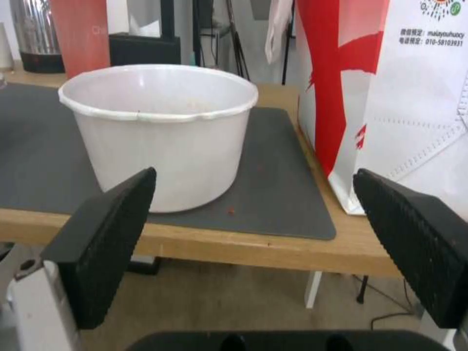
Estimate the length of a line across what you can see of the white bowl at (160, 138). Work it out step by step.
Real size ≈ 17.2 cm
Endpoints: (83, 138), (243, 138)
Apparent size = 243 − 83 = 160 px
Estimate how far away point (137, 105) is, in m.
0.389
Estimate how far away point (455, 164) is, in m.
0.263
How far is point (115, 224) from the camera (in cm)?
8.5
